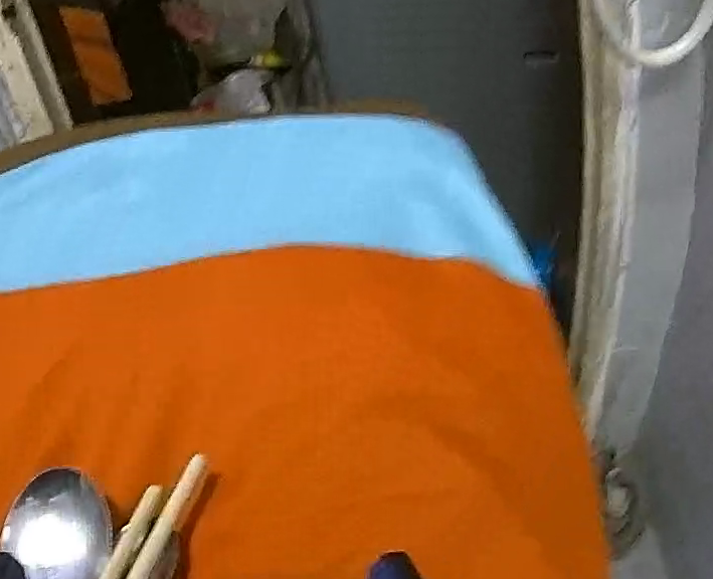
Q: is pixel <345, 280> closer than 0.53 meters to the camera
[A] No
[B] Yes
A: B
Q: From this vantage point, how far off is pixel <113, 535>?
[A] 0.149 meters
[B] 0.074 meters
A: A
Q: Tell me the distance from the viewpoint to pixel <481, 569>.
[A] 0.142 meters
[B] 0.071 meters
A: A
Q: Can you tell how far pixel <540, 315> is from the camera?
[A] 0.254 meters
[B] 0.027 meters
[C] 0.058 meters
[D] 0.121 meters
A: A
Q: what depth is pixel <251, 160> at
[A] 0.567 meters
[B] 0.954 meters
[C] 1.605 meters
[D] 0.337 meters
A: D
